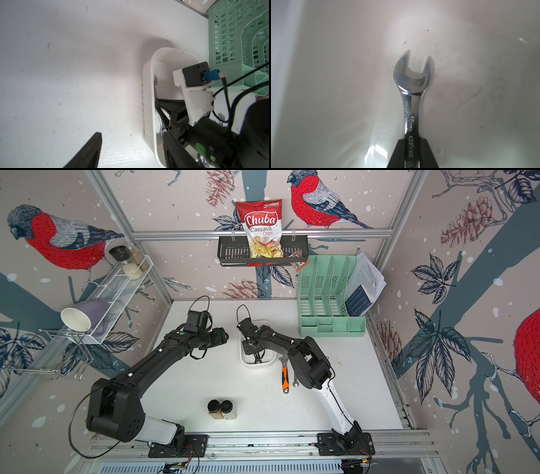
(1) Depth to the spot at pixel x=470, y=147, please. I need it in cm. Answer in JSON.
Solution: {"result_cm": 9.1}
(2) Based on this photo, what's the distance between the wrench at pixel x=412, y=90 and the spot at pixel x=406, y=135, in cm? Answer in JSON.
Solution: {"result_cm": 3.5}
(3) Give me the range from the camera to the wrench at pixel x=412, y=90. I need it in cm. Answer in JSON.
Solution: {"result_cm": 9.2}
